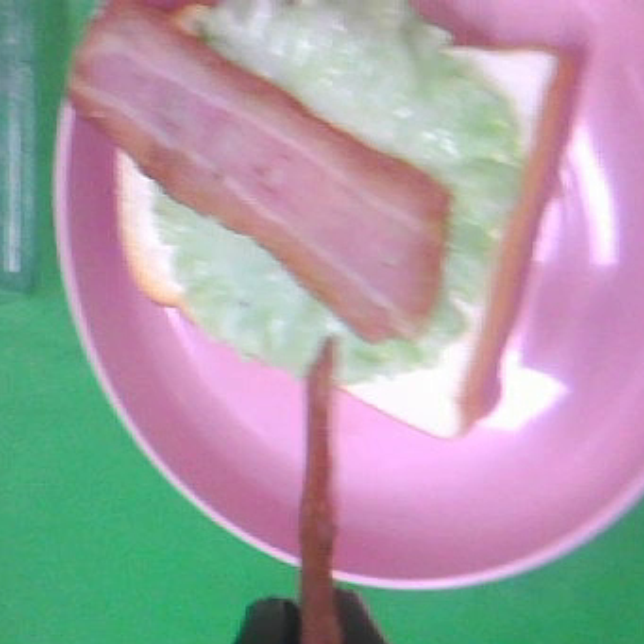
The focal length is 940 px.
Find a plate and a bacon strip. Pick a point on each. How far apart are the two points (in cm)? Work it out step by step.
Plate: pixel (616, 350), depth ≈ 26.7 cm
Bacon strip: pixel (352, 218), depth ≈ 26.6 cm
Offset in the image plane ≈ 8.3 cm
Depth offset = 26.7 - 26.6 = 0.1 cm
Straight-line distance = √(offset in the image plane² + depth offset²) = √(8.3² + 0.1²) = 8.3 cm
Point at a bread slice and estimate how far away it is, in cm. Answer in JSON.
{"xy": [444, 397], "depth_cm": 27.0}
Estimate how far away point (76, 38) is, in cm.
33.5
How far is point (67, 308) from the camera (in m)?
0.363
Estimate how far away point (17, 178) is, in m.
0.359
